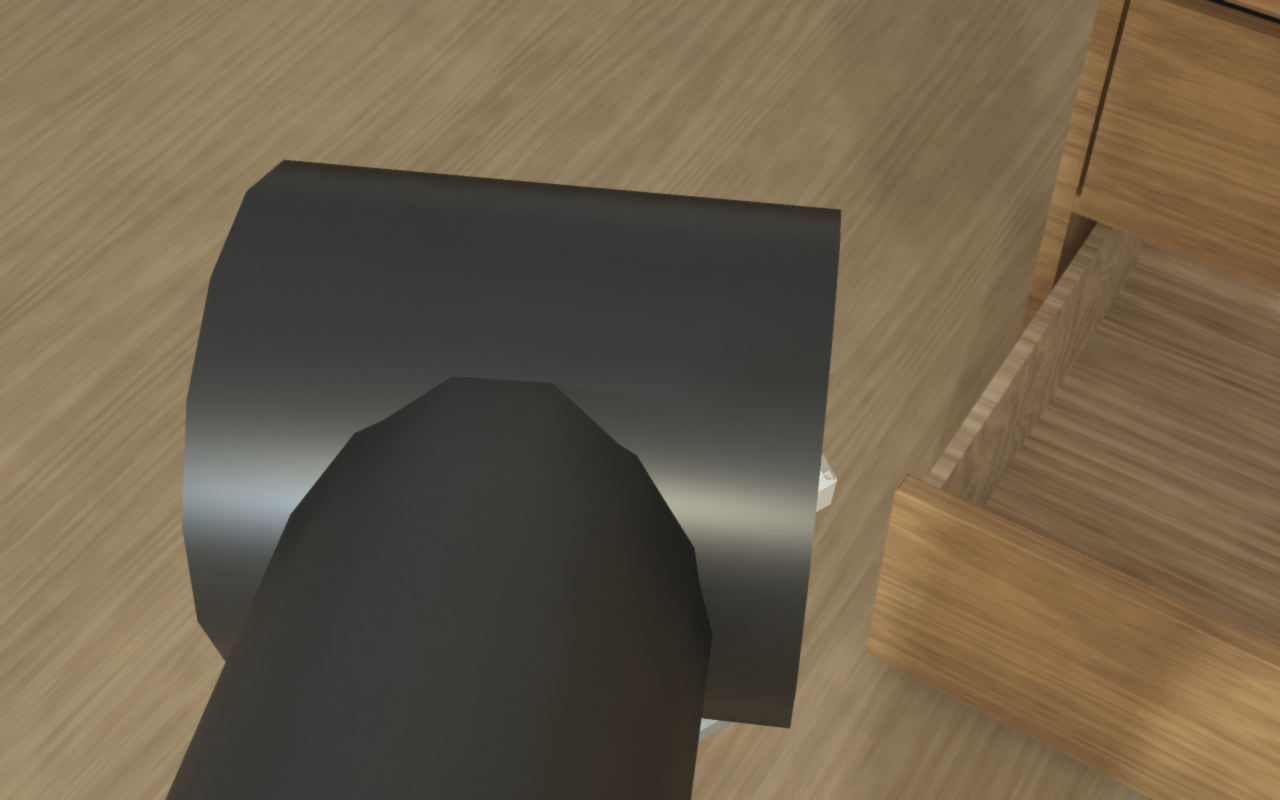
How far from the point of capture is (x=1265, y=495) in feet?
2.899

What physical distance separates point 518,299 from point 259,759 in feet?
0.300

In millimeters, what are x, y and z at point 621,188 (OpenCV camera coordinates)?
(-11, -130, 1061)

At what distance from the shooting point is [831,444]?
0.924 m

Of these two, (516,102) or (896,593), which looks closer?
(896,593)

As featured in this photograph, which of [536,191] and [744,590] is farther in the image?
[536,191]

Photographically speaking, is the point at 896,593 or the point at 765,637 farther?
the point at 896,593

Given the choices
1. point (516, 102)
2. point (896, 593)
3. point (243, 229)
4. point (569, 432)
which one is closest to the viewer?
point (569, 432)

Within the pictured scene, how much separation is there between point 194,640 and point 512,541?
0.635 m

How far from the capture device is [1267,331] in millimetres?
962

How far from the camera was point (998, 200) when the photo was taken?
3.461 ft

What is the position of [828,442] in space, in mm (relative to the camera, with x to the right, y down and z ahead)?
(101, 23, 925)

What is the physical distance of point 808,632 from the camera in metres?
0.843

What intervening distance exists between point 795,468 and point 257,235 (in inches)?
3.86

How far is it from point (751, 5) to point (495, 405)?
964 mm

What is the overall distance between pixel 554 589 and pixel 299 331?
0.068m

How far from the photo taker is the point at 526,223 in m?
0.290

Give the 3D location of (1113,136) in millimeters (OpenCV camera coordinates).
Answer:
(215, -120, 786)

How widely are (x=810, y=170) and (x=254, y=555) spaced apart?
32.53 inches

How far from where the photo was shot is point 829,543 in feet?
2.886

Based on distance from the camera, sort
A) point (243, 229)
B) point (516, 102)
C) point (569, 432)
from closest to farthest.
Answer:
point (569, 432), point (243, 229), point (516, 102)

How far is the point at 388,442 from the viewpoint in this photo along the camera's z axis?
26.7 centimetres

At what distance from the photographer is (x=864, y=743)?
802mm
